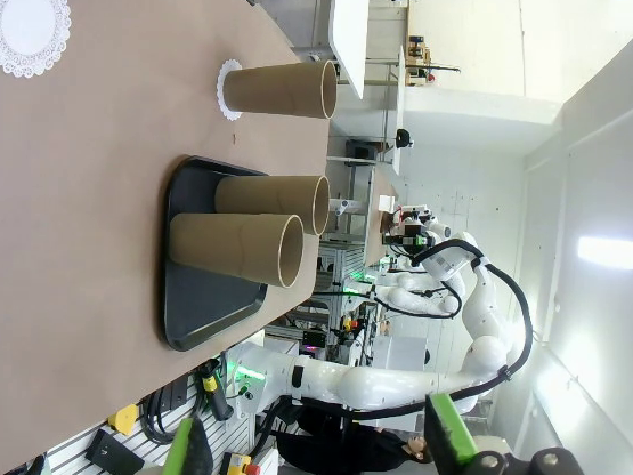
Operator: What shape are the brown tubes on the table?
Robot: Hollow cylinders
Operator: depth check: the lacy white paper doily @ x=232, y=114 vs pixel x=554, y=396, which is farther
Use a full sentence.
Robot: Of the lacy white paper doily @ x=232, y=114 and pixel x=554, y=396, the one sitting further away is pixel x=554, y=396.
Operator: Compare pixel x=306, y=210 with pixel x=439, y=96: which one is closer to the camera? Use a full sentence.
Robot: Of pixel x=306, y=210 and pixel x=439, y=96, the shallower in depth is pixel x=306, y=210.
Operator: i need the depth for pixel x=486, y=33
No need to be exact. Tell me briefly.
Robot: The distance between the lens and pixel x=486, y=33 is 3.8 meters.
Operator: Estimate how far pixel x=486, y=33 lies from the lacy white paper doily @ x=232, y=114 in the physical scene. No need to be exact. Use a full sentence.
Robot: The distance from the lacy white paper doily @ x=232, y=114 to pixel x=486, y=33 is 4.2 meters.
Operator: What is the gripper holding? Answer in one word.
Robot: Nothing
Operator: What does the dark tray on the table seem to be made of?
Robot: It seems to be made of black plastic.
